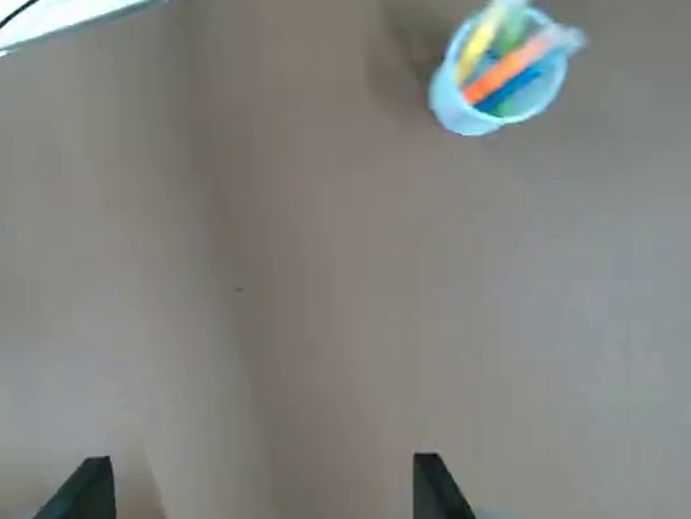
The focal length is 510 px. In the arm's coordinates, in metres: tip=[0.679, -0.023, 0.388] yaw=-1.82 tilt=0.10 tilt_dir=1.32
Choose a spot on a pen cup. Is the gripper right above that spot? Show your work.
Pen cup: at (498, 75)
Spot straight below the gripper: (325, 289)
Offset right in the image ≈ 0.147 m
Offset up in the image ≈ 0.190 m
Image right, in the arm's axes = (cos(yaw), sin(yaw)) = (cos(-1.82), sin(-1.82)) = (-0.247, -0.969)
Image up, in the arm's axes = (-sin(yaw), cos(yaw)) = (0.969, -0.247)
Move = offset right × image right + offset up × image up = 0.147 × (-0.247, -0.969) + 0.190 × (0.969, -0.247) = (0.148, -0.189) m
New position = tip + move = (0.679, -0.023) + (0.148, -0.189) = (0.827, -0.212) m
Length of the move = √(0.148² + (-0.189)²) = 0.240 m
Lined up (within 0.02 m)? 0.240 ≥ 0.02, so no
